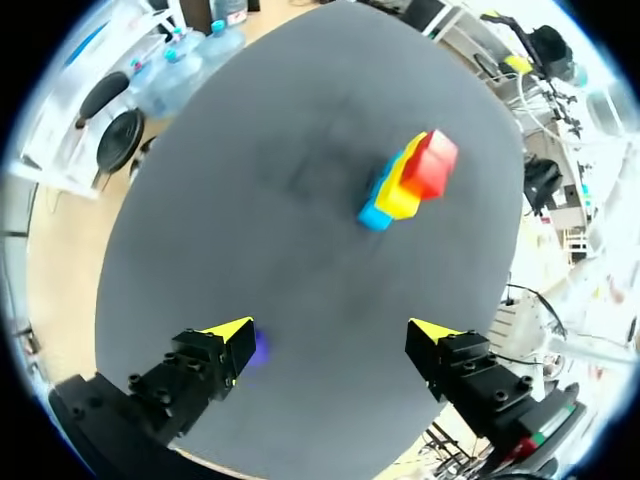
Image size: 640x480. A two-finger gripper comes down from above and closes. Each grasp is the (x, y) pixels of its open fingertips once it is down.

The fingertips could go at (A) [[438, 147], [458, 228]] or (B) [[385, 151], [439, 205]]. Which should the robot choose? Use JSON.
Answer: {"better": "B", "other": "slips"}

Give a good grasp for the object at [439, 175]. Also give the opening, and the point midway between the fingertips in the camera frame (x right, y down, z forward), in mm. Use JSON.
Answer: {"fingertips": [[392, 150], [439, 198]], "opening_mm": 66, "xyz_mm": [83, -66, 180]}

